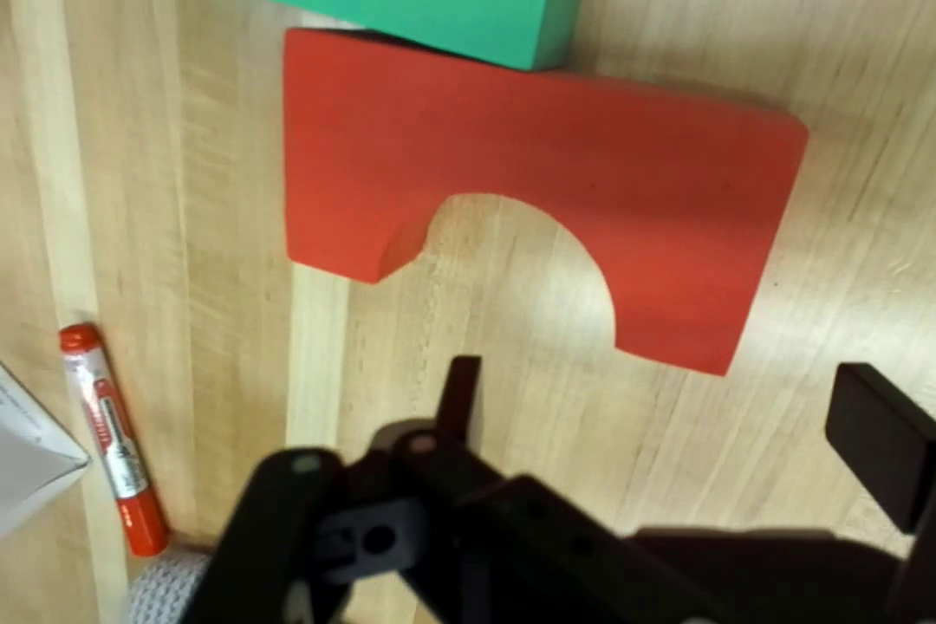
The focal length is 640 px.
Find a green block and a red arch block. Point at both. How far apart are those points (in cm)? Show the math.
Green block: at (511, 33), depth ~ 16.8 cm
Red arch block: at (658, 167), depth ~ 17.1 cm
Gap in the image plane ~ 5.2 cm
Depth gap = 17.1 - 16.8 = 0.3 cm
Total distance = sqrt(gap in the image plane**2 + depth gap**2) = sqrt(5.2**2 + 0.3**2) = 5.2 cm
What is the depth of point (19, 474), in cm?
32.6
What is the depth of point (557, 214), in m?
0.184
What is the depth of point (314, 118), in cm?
19.3
